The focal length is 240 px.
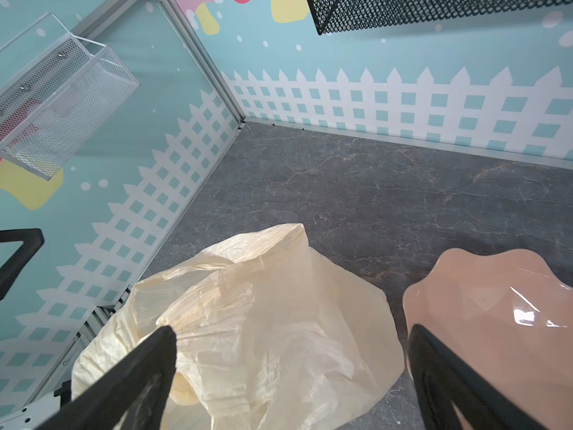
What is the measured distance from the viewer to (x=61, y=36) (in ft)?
1.612

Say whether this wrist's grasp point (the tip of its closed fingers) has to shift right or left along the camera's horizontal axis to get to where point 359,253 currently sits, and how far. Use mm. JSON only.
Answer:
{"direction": "right", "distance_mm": 149}

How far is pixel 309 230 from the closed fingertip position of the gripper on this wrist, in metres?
0.474

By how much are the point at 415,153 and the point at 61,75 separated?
2.548 feet

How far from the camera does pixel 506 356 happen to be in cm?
34.5

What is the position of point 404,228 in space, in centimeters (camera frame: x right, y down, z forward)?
(24.2, 2.5, 48.8)

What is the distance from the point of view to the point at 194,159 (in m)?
0.829

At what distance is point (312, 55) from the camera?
21.99 inches

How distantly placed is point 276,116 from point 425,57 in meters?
0.480

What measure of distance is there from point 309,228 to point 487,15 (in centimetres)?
45.7

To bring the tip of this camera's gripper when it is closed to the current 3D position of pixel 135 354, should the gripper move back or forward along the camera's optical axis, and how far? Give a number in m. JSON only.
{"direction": "back", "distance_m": 0.019}

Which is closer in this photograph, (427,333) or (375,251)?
(427,333)

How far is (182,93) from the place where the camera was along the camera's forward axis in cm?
73.4

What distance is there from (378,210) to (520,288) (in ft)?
0.832

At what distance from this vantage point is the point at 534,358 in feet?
1.090

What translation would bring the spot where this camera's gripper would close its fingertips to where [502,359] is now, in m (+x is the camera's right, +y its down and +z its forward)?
(0.309, 0.145, 0.248)

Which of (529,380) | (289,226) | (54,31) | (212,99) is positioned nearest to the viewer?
(289,226)

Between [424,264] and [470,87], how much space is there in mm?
322

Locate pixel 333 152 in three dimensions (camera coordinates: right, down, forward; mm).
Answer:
(130, -158, 647)

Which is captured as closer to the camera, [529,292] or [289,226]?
[289,226]

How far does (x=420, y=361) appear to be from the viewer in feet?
0.280

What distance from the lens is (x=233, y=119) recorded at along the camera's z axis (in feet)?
2.979

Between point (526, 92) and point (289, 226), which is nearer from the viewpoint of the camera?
point (289, 226)

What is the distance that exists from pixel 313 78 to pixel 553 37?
430 mm

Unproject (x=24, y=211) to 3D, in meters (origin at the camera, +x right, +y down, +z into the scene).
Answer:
(-0.574, -0.007, 0.540)

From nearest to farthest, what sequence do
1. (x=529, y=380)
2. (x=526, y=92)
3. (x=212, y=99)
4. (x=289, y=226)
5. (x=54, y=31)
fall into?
1. (x=289, y=226)
2. (x=529, y=380)
3. (x=526, y=92)
4. (x=54, y=31)
5. (x=212, y=99)

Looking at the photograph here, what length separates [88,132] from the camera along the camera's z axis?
47.2cm
